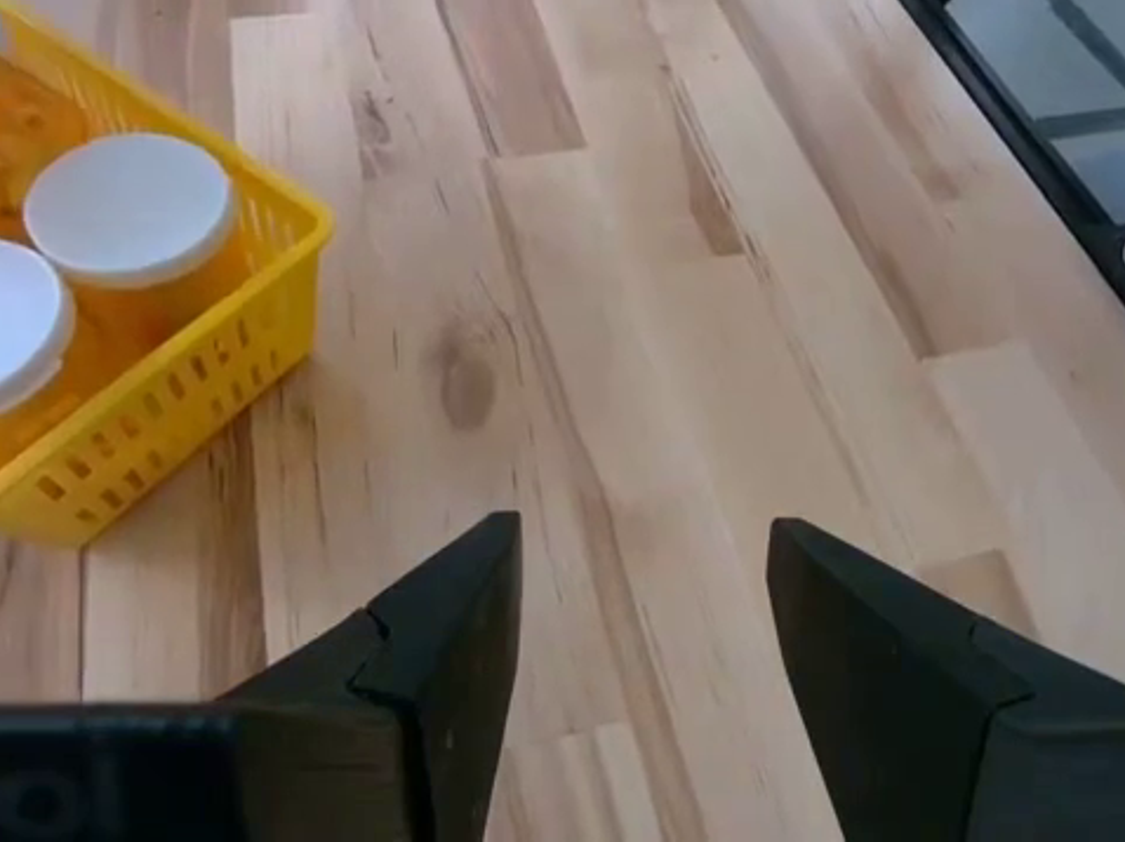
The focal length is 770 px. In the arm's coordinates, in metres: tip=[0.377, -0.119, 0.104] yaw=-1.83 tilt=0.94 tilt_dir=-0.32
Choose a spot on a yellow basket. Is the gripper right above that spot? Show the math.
Yellow basket: at (102, 457)
Spot straight below the gripper: (594, 724)
Gap right in the image ≈ -0.121 m
Gap up in the image ≈ 0.049 m
Image right, in the arm's axes = (cos(yaw), sin(yaw)) = (cos(-1.83), sin(-1.83)) = (-0.256, -0.967)
Image up, in the arm's axes = (-sin(yaw), cos(yaw)) = (0.967, -0.256)
Move = gap right × image right + gap up × image up = -0.121 × (-0.256, -0.967) + 0.049 × (0.967, -0.256) = (0.078, 0.104) m
Target = tip + move = (0.377, -0.119) + (0.078, 0.104) = (0.455, -0.015) m
Length of the move = √(0.078² + 0.104²) = 0.130 m
Lined up (within 0.02 m)? 0.130 ≥ 0.02, so no
